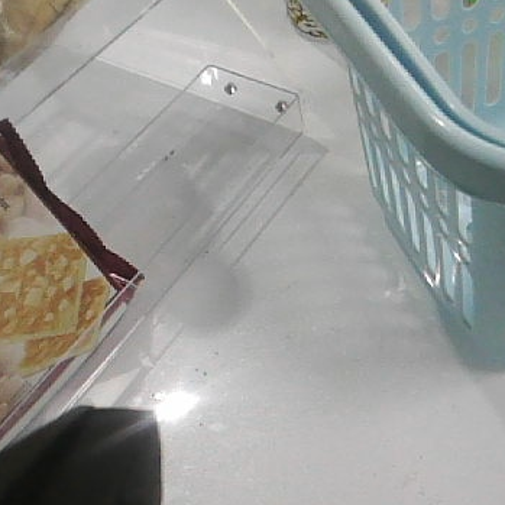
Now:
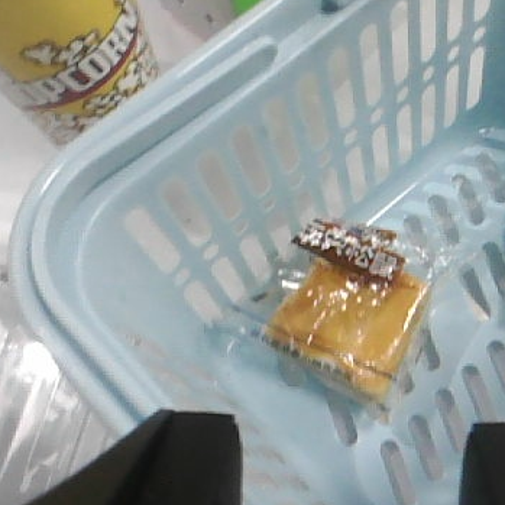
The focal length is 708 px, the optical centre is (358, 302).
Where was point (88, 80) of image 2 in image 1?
out of view
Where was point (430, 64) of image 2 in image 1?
out of view
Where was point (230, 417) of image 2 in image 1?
on the gripper
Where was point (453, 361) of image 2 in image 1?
out of view
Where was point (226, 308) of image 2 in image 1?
hidden
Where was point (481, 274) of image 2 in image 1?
out of view
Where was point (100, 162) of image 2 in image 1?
out of view
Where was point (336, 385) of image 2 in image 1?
hidden
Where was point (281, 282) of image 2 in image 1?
hidden
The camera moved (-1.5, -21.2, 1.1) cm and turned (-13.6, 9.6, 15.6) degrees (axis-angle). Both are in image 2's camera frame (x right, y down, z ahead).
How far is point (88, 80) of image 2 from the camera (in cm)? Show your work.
Match in image 1: out of view, so can't triangulate
Depth ≈ 40.4 cm
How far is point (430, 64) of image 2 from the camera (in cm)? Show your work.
Match in image 1: out of view, so can't triangulate
Depth ≈ 38.6 cm
